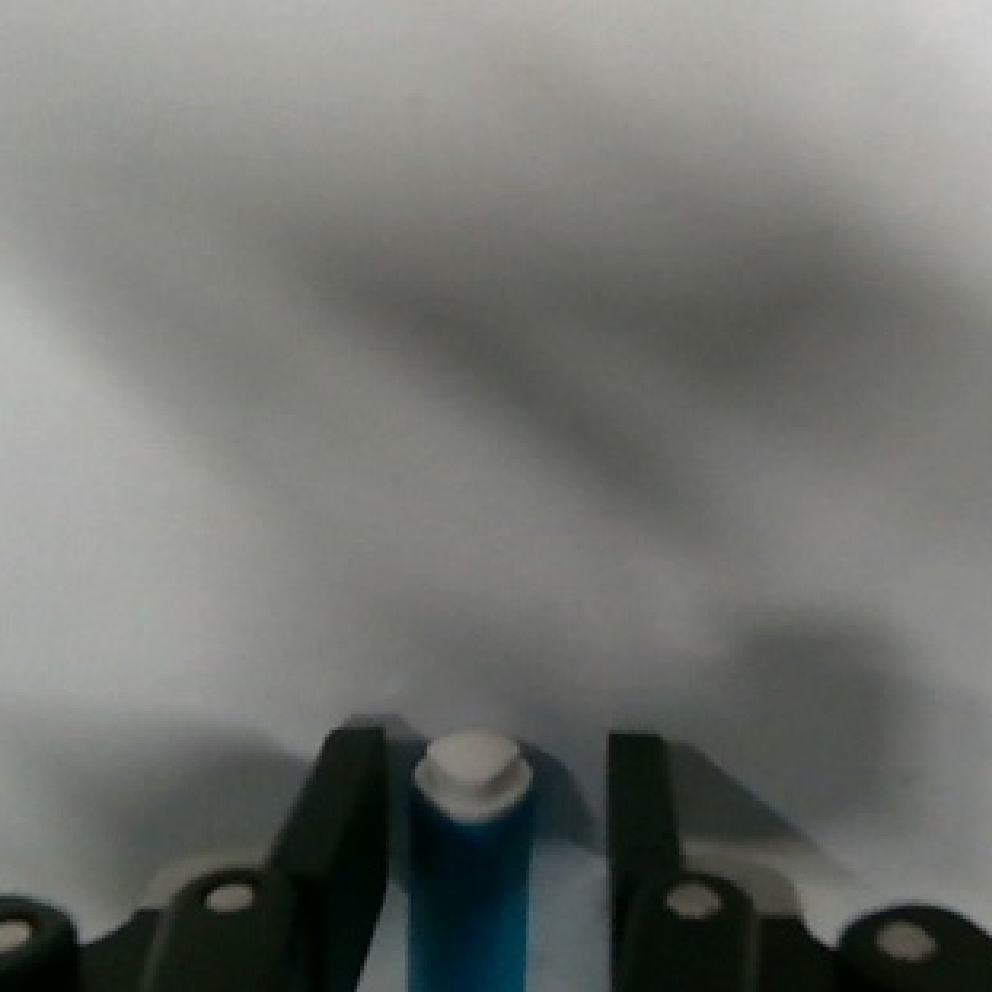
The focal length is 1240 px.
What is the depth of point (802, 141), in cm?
14.5
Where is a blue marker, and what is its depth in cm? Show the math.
Pixel: (467, 929)
Edge pixels: (409, 928), (527, 928)
Apparent size = 527 - 409 = 118 px
Real size: about 1.5 cm
Distance from the camera = focal length * real size / apparent size = 1240 * 1.5 / 118 = 15.8 cm
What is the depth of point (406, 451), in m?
0.15
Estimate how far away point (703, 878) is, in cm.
12.0
